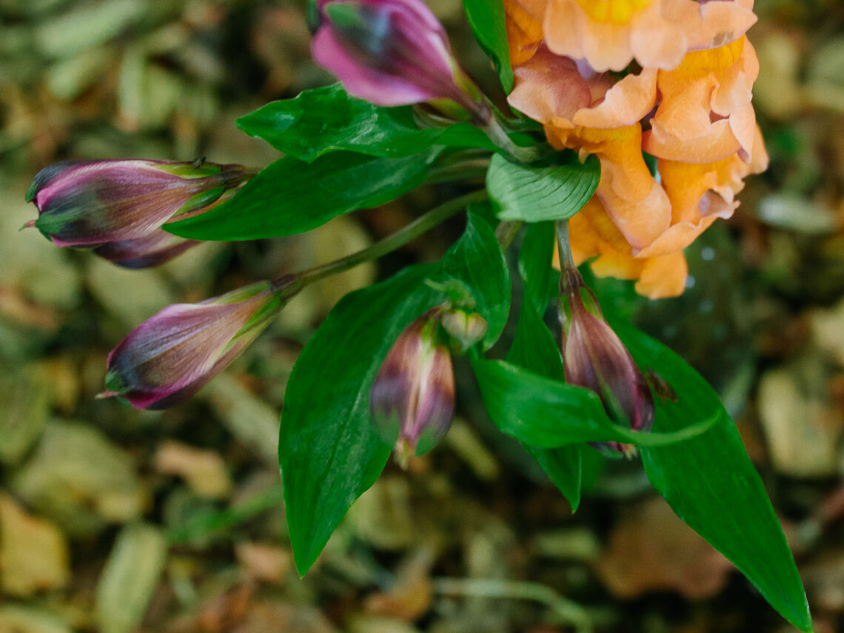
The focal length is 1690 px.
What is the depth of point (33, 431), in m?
0.444
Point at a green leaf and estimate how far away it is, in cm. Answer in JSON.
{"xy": [341, 406], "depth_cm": 31.2}
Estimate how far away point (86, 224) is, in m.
0.293
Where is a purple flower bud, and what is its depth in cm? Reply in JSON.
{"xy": [126, 203], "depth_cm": 29.5}
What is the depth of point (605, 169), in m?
0.289
